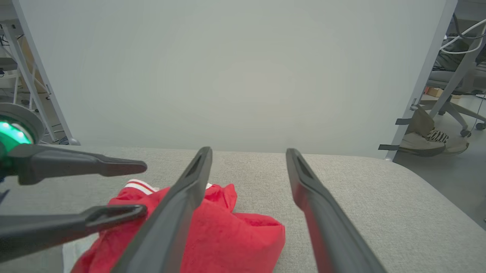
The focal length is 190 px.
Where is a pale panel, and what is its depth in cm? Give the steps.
Location: (228, 76)
Opposite edges: (49, 79), (417, 79)
Span in pixels = 417 - 49 = 368 px
Actual span: about 116.6 cm
Depth = focal length * actual span / span in pixels = 190 * 116.6 / 368 = 60.2 cm
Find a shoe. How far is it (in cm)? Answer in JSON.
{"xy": [429, 138], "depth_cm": 92.5}
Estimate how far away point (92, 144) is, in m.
0.725
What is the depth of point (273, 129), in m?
0.616
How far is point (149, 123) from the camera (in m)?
0.650
